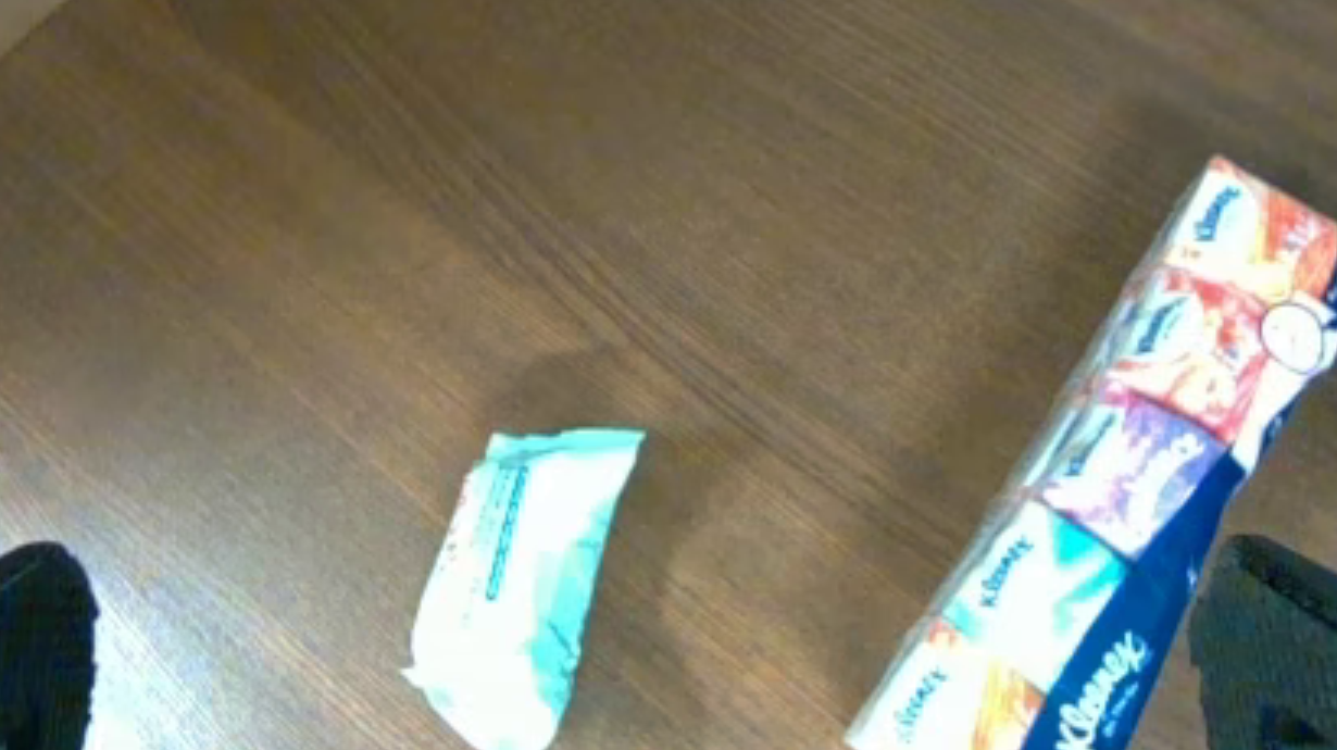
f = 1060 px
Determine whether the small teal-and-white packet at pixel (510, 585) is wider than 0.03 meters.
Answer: Yes
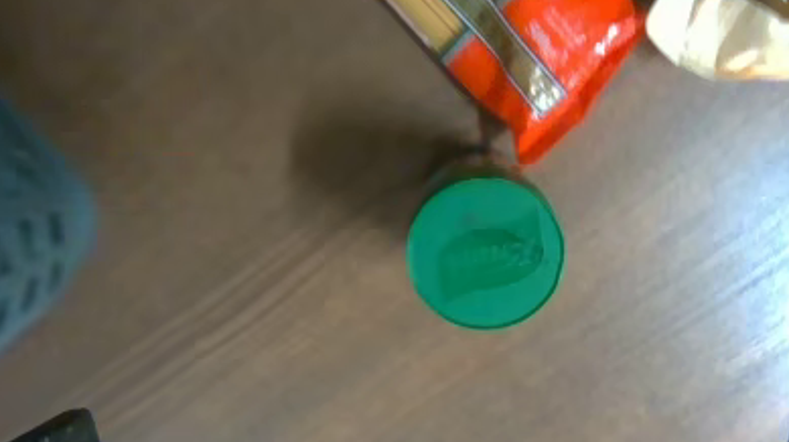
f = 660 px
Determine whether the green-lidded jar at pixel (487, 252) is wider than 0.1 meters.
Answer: No
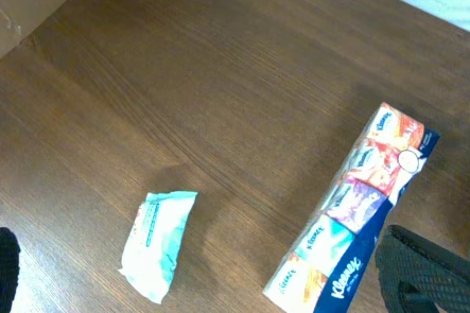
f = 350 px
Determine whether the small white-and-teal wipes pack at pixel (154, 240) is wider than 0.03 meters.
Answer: Yes
